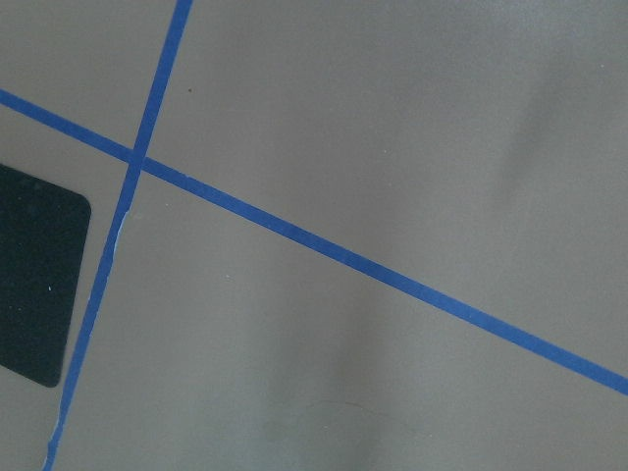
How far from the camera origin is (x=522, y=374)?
285mm

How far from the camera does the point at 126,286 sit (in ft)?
1.087

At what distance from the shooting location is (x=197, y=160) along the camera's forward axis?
0.983 feet

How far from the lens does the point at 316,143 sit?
28.1cm

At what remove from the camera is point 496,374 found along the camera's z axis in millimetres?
289

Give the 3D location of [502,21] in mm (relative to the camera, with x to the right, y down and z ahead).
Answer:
(103, -117, 247)

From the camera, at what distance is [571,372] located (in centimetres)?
27.9

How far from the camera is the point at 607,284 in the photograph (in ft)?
0.866

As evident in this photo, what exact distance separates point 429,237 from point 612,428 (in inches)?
6.53

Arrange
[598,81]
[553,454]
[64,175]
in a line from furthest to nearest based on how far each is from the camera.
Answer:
[64,175], [553,454], [598,81]

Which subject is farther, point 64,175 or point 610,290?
point 64,175

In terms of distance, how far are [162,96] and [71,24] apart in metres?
0.079

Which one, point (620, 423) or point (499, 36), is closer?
point (499, 36)

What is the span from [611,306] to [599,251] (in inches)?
1.36

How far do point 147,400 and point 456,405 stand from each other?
0.751 feet

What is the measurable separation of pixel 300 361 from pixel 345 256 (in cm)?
8.3

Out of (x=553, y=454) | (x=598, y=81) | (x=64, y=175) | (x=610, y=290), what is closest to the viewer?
(x=598, y=81)

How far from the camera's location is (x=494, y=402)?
0.293m

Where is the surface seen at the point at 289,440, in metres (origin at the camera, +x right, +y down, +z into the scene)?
(-0.018, 0.151, 0.330)

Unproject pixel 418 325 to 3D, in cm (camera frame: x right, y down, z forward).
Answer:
(6.7, 5.9, 29.3)

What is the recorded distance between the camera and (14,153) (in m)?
0.327

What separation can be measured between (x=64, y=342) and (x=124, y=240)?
0.344 ft
